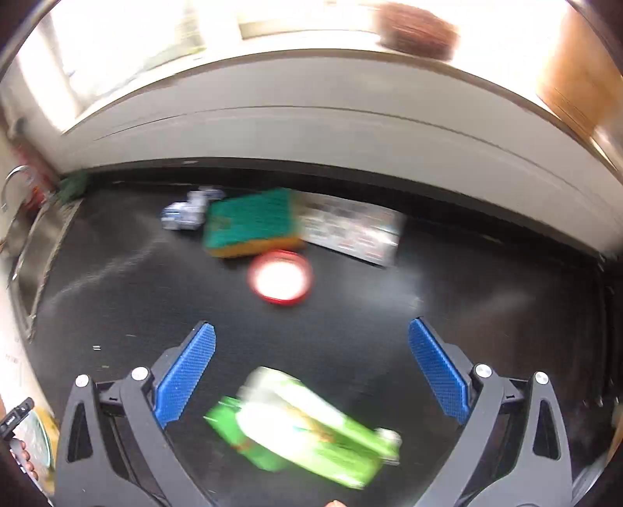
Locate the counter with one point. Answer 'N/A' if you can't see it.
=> (x=117, y=293)
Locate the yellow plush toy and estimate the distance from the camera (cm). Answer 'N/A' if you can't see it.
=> N/A
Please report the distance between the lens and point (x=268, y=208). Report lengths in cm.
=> 23.3
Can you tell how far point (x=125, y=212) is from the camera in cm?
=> 30.4
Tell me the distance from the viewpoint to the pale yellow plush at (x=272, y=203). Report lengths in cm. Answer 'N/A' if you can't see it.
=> N/A
